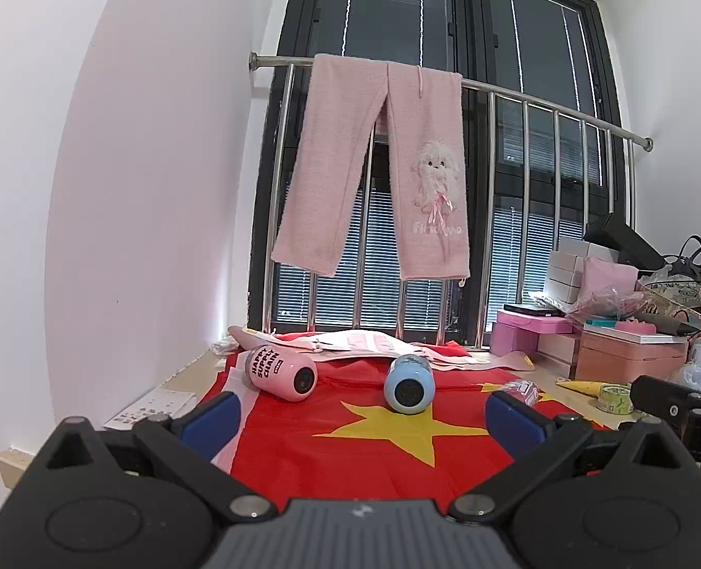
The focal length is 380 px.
Input: Find the distance between the spot at pixel column 406, row 148 and the camera.
Output: Close to 1.057 m.
Input: Give me the depth of the spot at pixel column 504, row 257.
Output: About 1.247 m from the camera.
Input: Compute the depth of the spot at pixel column 251, row 340 in camera coordinates.
Output: 0.891 m from the camera.
Input: How much distance separates the camera from the spot at pixel column 248, row 446?
Output: Estimated at 0.429 m.
Input: Please report the distance between the lens and the spot at pixel column 625, row 329.
Output: I'd say 0.675 m.
Input: Which one is more in the foreground, the spot at pixel column 503, row 299 or the spot at pixel column 202, row 299?
Output: The spot at pixel column 202, row 299 is in front.
Input: I want to know how far the spot at pixel column 504, row 257 is from the spot at pixel column 202, row 299.
Output: About 0.972 m apart.
